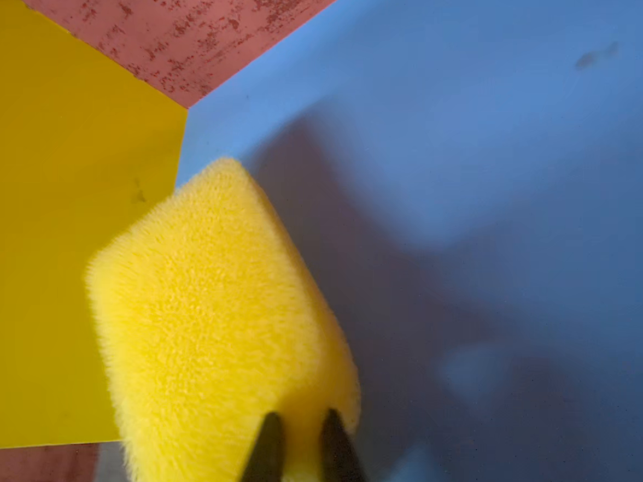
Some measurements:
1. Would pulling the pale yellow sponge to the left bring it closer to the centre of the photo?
no
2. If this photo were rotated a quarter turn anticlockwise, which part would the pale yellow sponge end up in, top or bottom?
bottom
